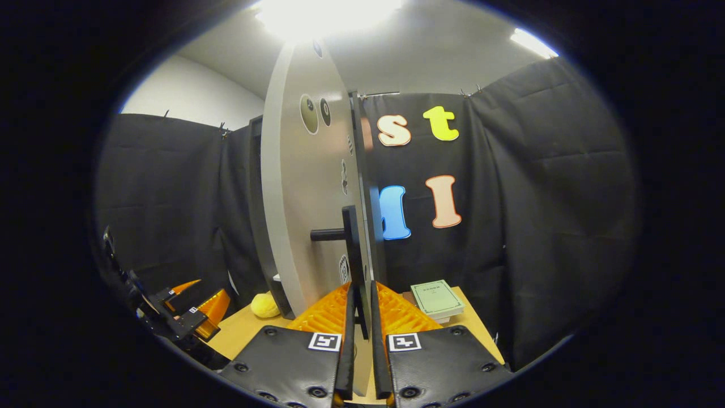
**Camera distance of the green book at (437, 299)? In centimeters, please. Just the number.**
57.0

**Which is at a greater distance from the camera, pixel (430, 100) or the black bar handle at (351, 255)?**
pixel (430, 100)

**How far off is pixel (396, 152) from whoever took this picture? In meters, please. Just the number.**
0.888

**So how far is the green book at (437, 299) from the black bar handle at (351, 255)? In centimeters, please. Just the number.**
64.9

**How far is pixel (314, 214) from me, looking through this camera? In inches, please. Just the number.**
5.3

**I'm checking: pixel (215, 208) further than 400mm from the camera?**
Yes.

